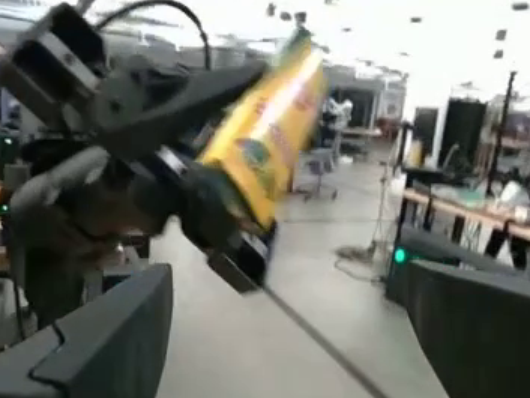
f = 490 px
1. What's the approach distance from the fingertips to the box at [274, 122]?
9.5 cm
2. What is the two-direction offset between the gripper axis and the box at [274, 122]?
0.1 cm left and 1.7 cm up
